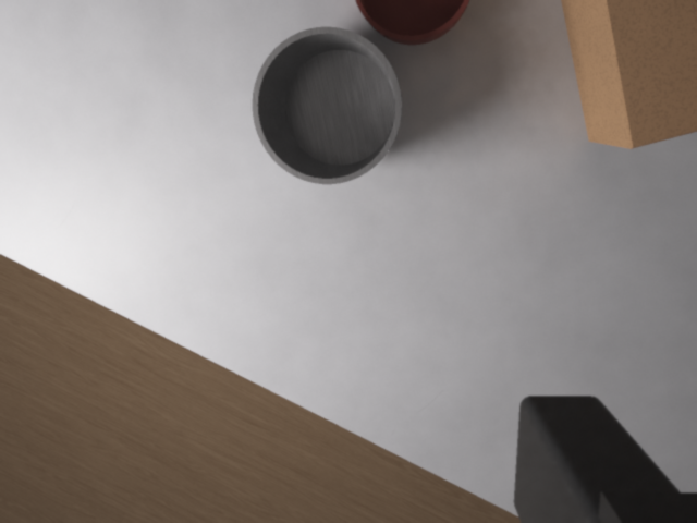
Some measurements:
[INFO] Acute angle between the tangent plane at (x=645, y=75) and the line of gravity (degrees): 90
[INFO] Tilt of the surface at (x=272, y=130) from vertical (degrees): 4
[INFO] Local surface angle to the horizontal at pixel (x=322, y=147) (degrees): 0
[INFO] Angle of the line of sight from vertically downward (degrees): 17
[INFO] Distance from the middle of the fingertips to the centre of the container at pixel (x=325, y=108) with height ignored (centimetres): 6.6
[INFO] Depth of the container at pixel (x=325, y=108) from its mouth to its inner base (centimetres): 4.7
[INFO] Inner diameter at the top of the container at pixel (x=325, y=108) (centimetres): 7.8
